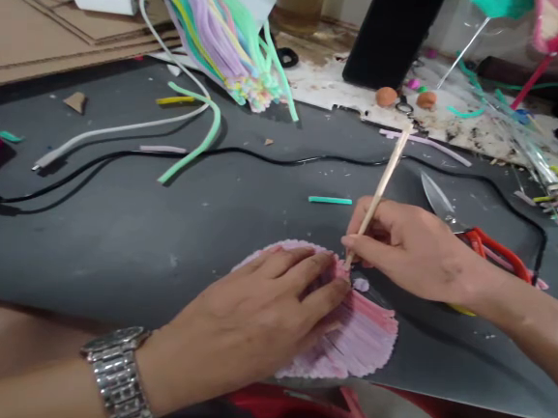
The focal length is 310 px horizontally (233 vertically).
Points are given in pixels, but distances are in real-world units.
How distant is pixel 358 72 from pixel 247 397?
0.60 metres

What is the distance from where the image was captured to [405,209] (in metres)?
0.21

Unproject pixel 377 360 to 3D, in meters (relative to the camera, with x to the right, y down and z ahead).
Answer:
(0.078, 0.158, 0.228)

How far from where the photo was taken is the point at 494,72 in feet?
1.40

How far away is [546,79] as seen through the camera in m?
0.43

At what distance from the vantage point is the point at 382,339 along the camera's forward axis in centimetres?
23.6

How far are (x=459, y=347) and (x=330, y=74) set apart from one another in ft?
1.46

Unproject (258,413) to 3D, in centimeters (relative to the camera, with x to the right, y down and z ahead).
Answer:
(-2.4, 35.1, 39.3)

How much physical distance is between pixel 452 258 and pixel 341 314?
0.12 meters

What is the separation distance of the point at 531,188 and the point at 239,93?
381 mm

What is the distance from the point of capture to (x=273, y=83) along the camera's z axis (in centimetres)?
36.0

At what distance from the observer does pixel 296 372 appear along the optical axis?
8.89 inches

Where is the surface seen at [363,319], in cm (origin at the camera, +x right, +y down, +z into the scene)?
(7.1, 12.2, 24.7)

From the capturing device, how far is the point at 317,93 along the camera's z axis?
40.2 centimetres

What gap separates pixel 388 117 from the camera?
0.38m

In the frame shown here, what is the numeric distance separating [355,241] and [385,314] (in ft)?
0.30

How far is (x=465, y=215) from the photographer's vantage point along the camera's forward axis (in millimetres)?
320
